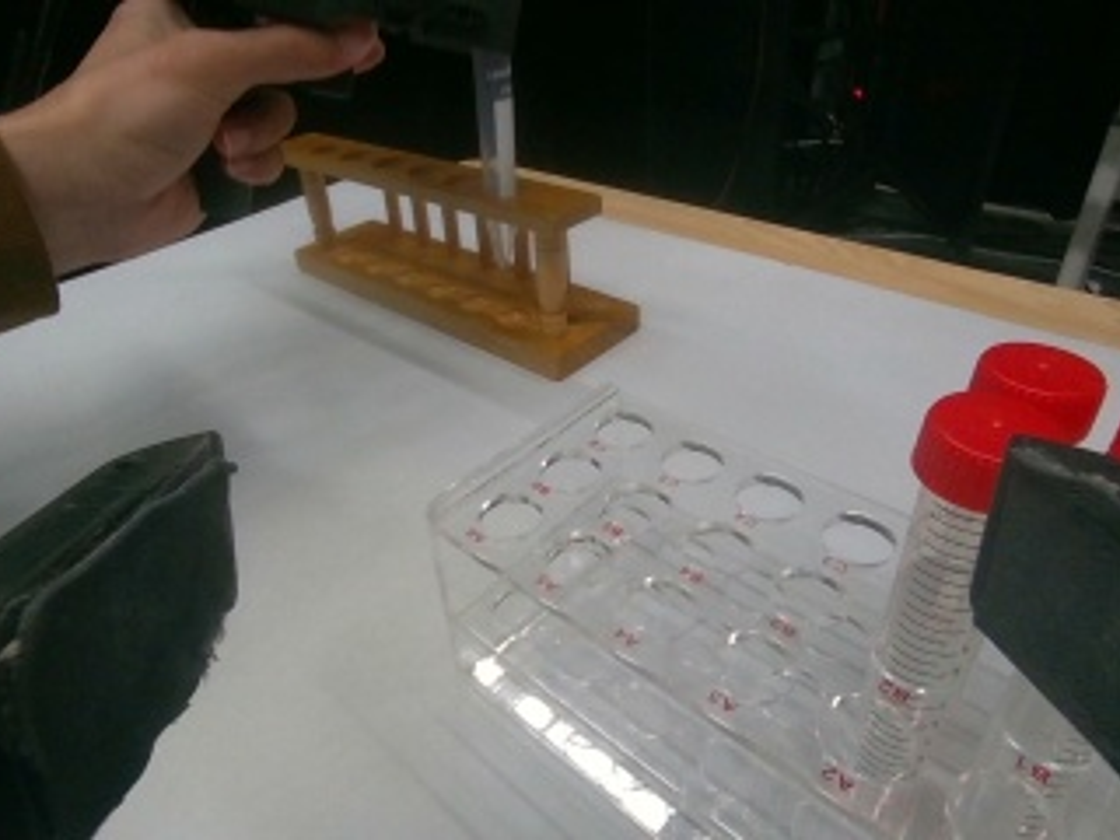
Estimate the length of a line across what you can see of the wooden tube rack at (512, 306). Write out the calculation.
Real size ≈ 8.8 cm
Edge pixels: (440, 327), (474, 170)
Size in pixels = √((474 − 440)² + (327 − 170)²) = 161 px
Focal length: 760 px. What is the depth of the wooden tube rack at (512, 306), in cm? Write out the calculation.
Distance from the camera = focal length × real size / size in pixels = 760 × 8.8 / 161 = 41.5 cm
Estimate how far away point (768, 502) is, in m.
0.200
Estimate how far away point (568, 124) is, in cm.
163.9
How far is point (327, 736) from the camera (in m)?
0.231
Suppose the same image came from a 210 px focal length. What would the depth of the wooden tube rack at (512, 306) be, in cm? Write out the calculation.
Distance from the camera = focal length × real size / size in pixels = 210 × 8.8 / 161 = 11.5 cm
